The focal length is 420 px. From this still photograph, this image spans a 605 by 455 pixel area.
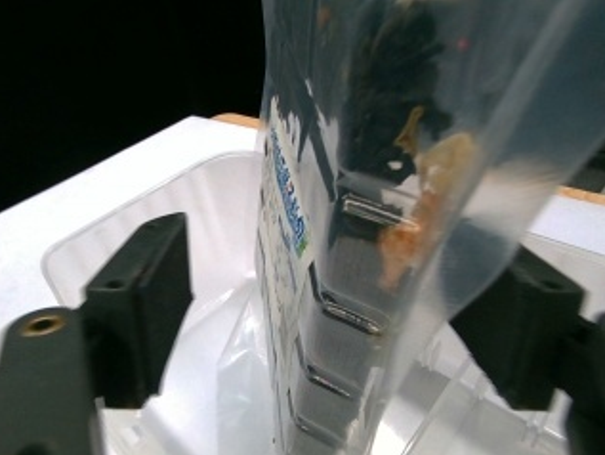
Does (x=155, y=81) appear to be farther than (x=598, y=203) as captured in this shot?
Yes

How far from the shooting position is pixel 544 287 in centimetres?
7.4

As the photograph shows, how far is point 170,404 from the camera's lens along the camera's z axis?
217 mm

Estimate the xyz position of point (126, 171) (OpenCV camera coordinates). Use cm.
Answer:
(-19.7, -6.3, 45.2)

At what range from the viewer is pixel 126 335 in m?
0.071

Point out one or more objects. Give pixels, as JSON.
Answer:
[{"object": "pouch", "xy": [407, 171]}]

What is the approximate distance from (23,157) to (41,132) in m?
0.073

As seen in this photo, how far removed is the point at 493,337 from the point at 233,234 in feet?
0.646

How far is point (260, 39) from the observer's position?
1376 millimetres

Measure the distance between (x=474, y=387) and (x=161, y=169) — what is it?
1.232ft

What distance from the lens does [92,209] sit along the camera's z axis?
15.60 inches

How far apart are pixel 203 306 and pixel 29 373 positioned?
8.53 inches

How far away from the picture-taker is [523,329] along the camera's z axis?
0.075 metres

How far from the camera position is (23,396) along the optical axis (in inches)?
2.01

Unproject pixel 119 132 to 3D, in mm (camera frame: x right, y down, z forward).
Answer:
(-507, -262, 1112)

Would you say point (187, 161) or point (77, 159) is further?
point (77, 159)

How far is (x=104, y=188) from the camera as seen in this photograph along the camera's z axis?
1.401 feet

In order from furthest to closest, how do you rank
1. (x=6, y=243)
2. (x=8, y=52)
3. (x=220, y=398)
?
(x=8, y=52), (x=6, y=243), (x=220, y=398)
